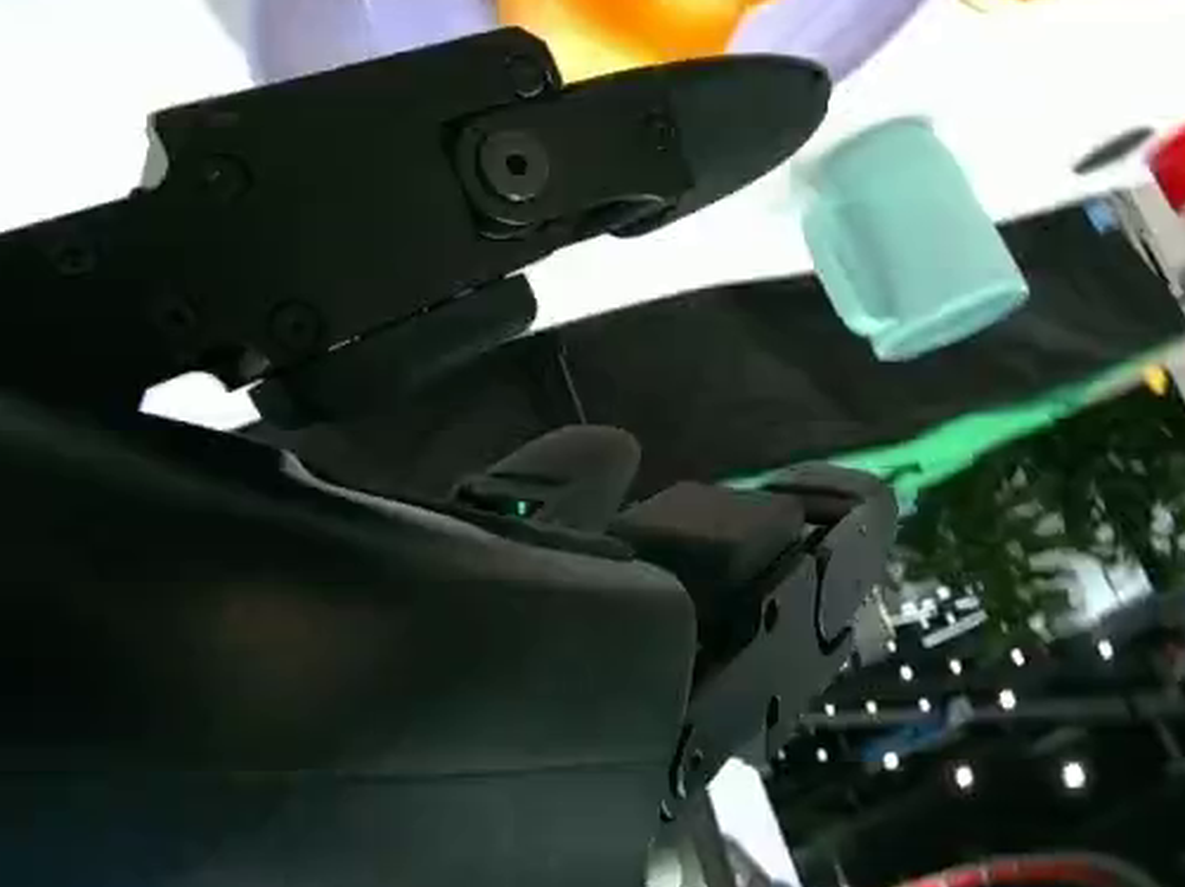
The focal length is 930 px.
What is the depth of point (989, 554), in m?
4.469
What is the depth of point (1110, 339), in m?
1.024
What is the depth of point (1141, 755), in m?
4.864
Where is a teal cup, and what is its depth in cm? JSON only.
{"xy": [916, 270], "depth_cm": 41.5}
